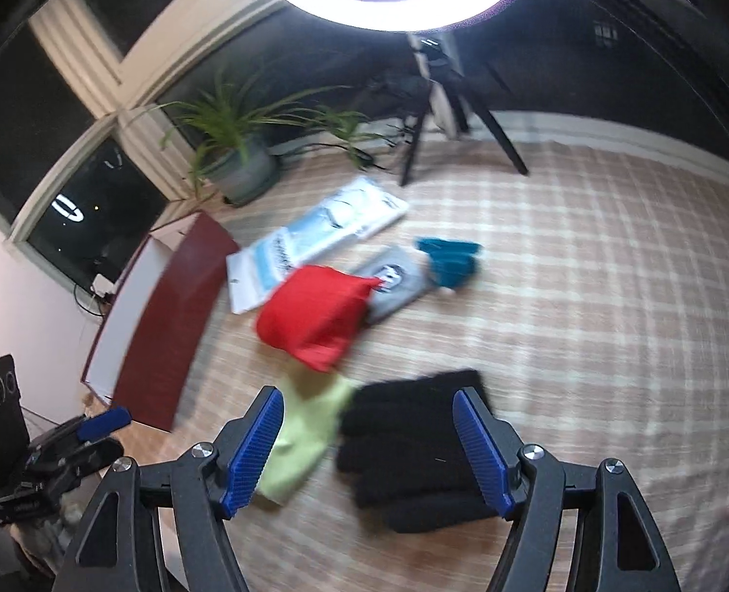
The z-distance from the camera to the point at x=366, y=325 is 292 mm.
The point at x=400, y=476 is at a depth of 172 mm.
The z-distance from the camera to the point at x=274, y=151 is 595 mm.
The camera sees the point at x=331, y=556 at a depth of 180 mm.
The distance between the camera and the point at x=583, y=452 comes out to 159 mm.
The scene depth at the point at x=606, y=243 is 238 mm.
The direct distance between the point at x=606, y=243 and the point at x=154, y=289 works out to 526 mm.
